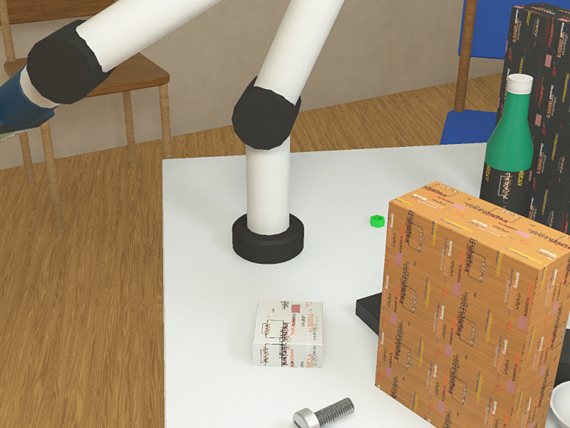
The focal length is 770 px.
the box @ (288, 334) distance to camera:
0.816 m.
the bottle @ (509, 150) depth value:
0.980 m.
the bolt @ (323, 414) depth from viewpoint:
0.723 m.
